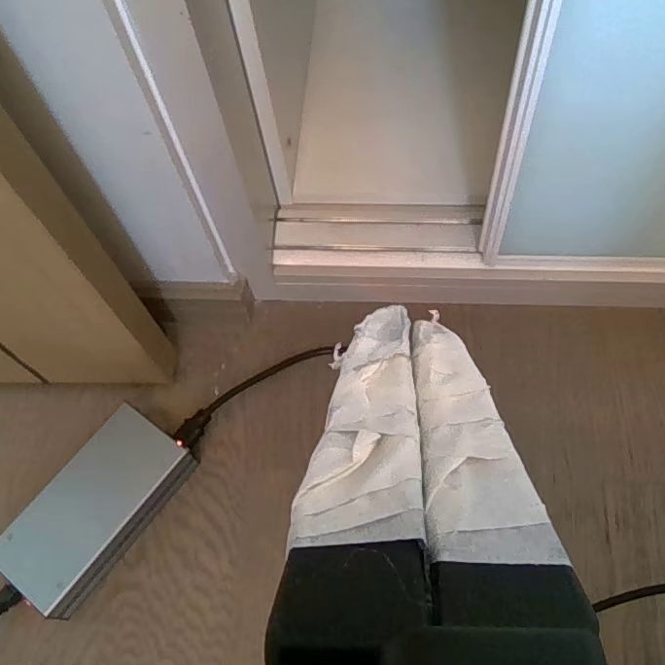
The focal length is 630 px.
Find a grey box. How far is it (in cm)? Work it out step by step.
Pixel: (55, 550)
Edge pixels: (20, 591), (160, 431)
Apparent size = sqrt((160 - 20)^2 + (591 - 431)^2) = 213 px
Physical size ≈ 21.1 cm
Depth = focal length * physical size / apparent size = 630 * 21.1 / 213 = 62.4 cm
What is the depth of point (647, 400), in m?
0.747
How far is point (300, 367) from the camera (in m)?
0.782
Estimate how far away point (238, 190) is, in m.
0.628
